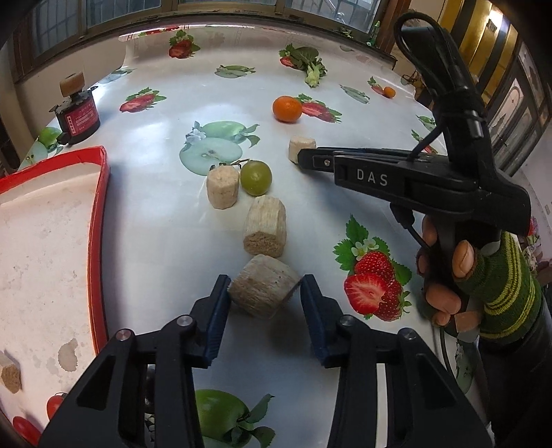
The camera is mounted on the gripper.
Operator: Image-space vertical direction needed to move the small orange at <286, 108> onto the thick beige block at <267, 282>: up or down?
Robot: Down
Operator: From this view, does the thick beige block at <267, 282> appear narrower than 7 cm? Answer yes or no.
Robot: Yes
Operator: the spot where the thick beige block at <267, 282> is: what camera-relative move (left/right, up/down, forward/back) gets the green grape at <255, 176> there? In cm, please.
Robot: Right: 0.8 cm, then down: 6.6 cm, then back: 5.6 cm
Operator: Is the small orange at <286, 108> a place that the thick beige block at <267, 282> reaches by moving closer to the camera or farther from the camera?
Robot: Farther
